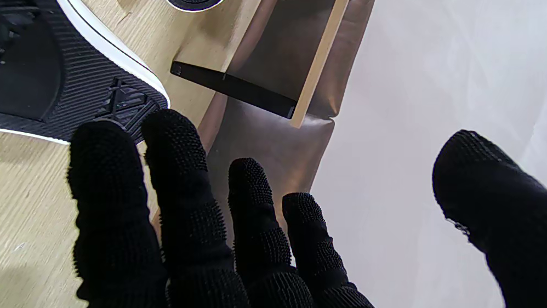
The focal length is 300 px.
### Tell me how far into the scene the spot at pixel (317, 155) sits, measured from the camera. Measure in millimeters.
518 millimeters

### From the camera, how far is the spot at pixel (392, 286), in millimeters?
470 millimeters

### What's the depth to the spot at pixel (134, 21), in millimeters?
261 millimeters

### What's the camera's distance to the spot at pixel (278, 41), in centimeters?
56.5 centimeters

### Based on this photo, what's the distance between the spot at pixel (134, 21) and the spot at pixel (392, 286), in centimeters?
49.5 centimeters

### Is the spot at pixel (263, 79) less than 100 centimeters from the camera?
Yes

